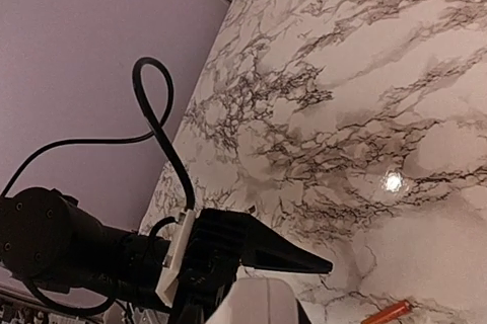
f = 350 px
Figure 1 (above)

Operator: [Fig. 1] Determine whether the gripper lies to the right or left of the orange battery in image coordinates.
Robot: left
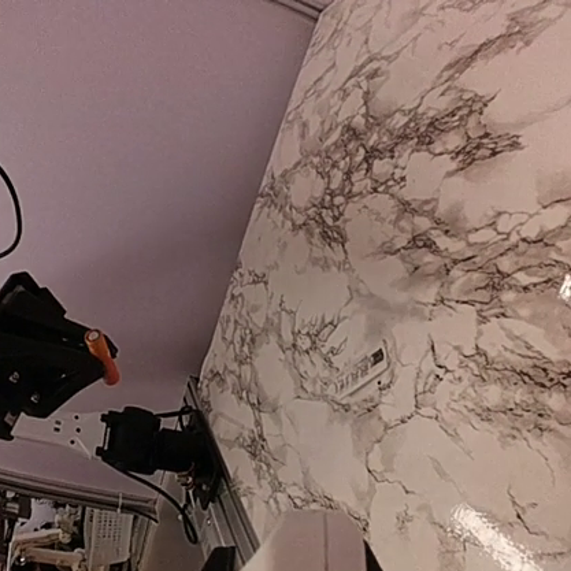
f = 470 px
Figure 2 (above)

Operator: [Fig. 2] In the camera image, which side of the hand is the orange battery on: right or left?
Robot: left
